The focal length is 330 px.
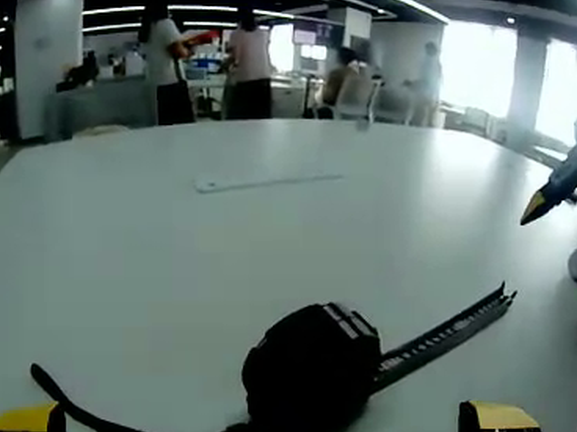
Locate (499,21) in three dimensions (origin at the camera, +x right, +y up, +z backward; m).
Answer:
(3.136, 3.015, -3.605)

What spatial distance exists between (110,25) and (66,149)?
226.75 inches

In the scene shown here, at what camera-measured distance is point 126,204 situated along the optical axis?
1.573 ft

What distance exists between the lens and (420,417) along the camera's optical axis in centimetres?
19.9

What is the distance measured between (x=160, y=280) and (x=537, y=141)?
489.8 cm

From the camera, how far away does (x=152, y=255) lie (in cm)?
36.1

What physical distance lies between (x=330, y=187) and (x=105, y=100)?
45.33 inches

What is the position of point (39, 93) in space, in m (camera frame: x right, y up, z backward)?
(-3.851, 2.044, -3.886)

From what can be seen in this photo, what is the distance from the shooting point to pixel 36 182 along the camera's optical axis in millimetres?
562

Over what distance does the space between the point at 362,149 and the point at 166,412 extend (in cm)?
79.4

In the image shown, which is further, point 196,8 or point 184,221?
point 196,8

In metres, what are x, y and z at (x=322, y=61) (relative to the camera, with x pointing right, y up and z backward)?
(0.576, 2.651, -5.239)

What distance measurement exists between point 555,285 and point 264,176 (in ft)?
1.732

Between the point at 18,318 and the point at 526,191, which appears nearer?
the point at 18,318

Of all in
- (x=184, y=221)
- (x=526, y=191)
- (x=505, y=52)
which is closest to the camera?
(x=184, y=221)

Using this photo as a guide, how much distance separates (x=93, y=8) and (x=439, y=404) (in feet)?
21.565

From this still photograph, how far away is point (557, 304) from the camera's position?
0.319m

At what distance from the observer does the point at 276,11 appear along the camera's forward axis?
5818 mm

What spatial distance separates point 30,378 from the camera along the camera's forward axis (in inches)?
7.43

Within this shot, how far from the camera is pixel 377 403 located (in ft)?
0.696

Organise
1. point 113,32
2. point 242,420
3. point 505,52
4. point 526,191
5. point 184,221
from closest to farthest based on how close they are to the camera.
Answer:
point 242,420 → point 184,221 → point 526,191 → point 505,52 → point 113,32

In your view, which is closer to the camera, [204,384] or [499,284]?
[204,384]

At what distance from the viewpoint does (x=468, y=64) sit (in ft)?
14.162
